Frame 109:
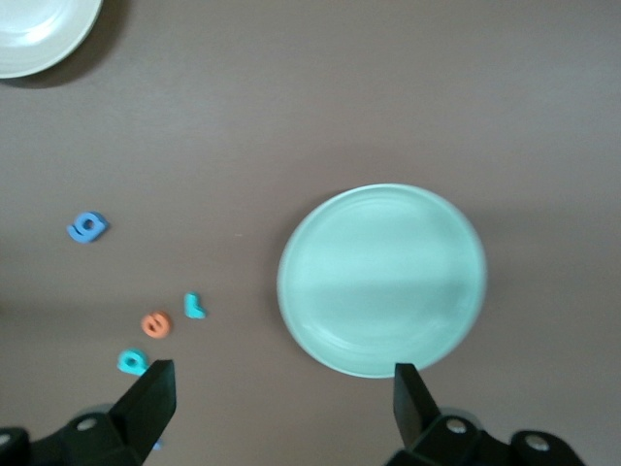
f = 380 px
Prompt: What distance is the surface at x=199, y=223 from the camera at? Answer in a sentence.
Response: It's roughly 37.2 centimeters from the lens.

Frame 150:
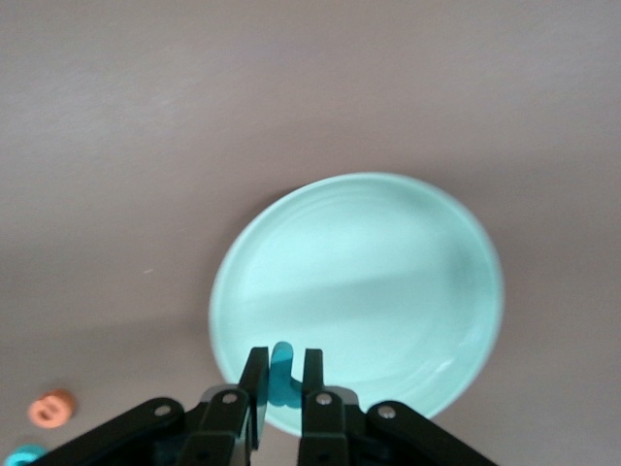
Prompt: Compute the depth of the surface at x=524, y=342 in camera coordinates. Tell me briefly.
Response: 30.3 centimeters.

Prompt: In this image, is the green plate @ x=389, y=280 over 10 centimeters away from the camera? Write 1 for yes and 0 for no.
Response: 1

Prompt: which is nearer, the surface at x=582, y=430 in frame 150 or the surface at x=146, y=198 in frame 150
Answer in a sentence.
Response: I'd say the surface at x=146, y=198 in frame 150.

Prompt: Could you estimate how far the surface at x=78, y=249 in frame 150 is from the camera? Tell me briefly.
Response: Looks like 25.1 centimeters.

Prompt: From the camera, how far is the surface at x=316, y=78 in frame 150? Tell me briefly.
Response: About 24.1 centimeters from the camera.

